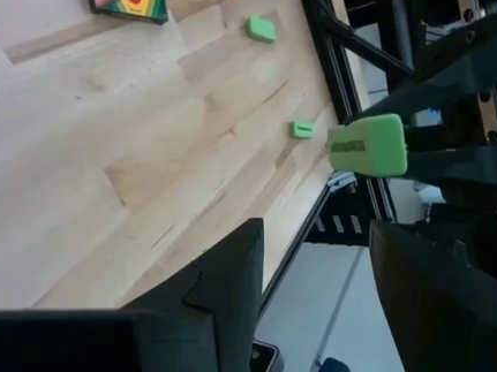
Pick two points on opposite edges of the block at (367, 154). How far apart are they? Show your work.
Actual size ≈ 2.1 cm
Edges: (363, 119), (371, 176)
Size in the image = √((371 − 363)² + (176 − 119)²) = 58 px
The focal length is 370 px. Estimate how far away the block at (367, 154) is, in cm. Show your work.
Distance from the camera = focal length × actual size ÷ size in the image = 370 × 2.1 ÷ 58 = 13.4 cm
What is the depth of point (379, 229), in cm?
9.8
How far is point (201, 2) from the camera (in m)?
0.38
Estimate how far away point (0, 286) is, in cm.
22.1
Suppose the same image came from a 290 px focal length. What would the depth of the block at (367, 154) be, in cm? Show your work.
Distance from the camera = focal length × actual size ÷ size in the image = 290 × 2.1 ÷ 58 = 10.5 cm
